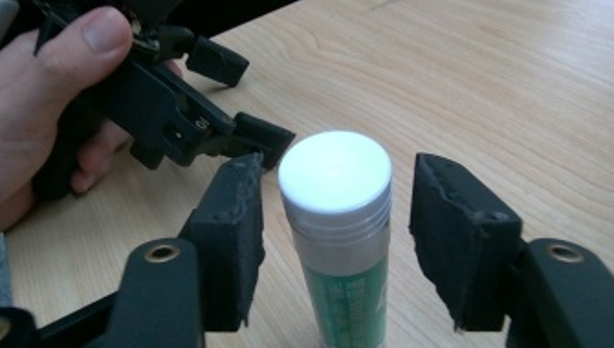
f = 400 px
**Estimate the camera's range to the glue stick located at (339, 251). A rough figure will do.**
around 9 centimeters

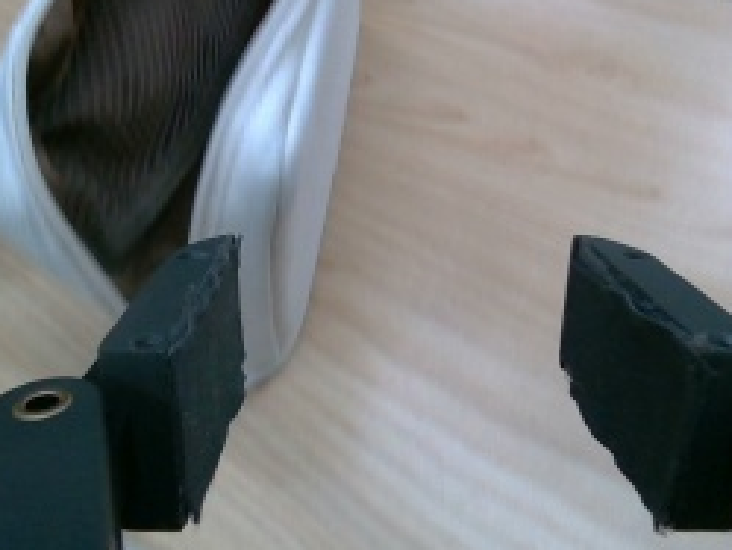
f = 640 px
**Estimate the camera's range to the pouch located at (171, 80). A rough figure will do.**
around 20 centimeters

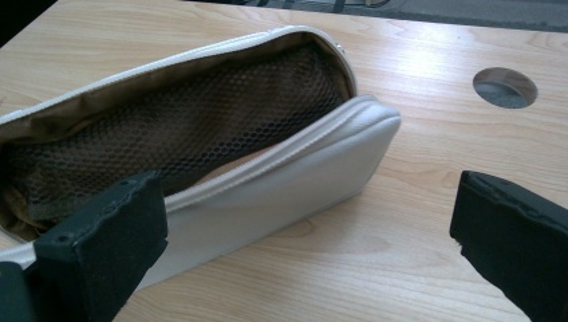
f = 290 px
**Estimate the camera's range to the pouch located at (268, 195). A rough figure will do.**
around 14 centimeters

